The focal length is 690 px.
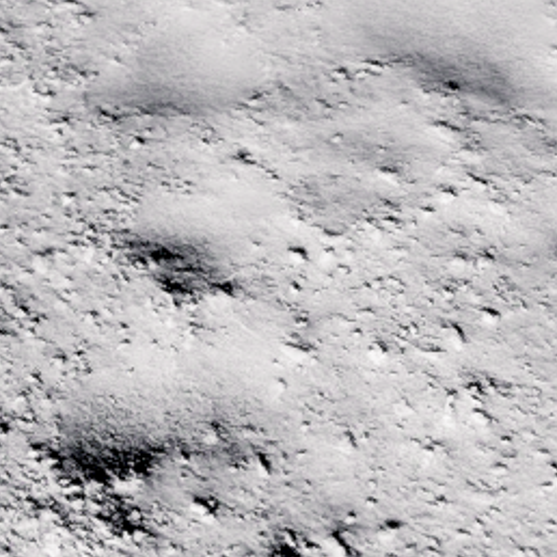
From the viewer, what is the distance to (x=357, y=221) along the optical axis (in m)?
3.64

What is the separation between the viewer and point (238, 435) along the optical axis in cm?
300

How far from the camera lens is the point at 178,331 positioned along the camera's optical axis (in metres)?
3.30

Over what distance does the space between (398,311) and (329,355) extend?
398 millimetres

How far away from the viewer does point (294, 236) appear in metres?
3.60

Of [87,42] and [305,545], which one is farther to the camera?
[87,42]

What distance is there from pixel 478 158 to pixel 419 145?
306mm

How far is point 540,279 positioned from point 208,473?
180cm

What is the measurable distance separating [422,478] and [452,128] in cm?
199

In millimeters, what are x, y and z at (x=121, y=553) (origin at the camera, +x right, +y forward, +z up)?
(-655, 2698, -1150)

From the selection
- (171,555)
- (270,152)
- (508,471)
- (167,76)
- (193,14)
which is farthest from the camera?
(193,14)

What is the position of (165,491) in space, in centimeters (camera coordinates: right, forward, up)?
(-50, 285, -92)

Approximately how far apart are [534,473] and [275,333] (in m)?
1.26

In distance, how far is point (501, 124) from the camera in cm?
398

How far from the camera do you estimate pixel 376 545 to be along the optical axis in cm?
272

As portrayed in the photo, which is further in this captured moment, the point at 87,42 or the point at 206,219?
the point at 87,42

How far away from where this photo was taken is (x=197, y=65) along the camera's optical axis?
14.3 feet

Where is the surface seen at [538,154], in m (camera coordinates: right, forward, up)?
(1.32, 3.86, 0.61)

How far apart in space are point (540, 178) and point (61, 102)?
8.97ft

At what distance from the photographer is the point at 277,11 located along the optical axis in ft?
15.1

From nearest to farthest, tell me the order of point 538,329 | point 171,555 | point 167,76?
point 171,555
point 538,329
point 167,76

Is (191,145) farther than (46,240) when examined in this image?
Yes

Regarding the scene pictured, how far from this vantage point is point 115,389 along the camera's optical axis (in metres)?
3.13
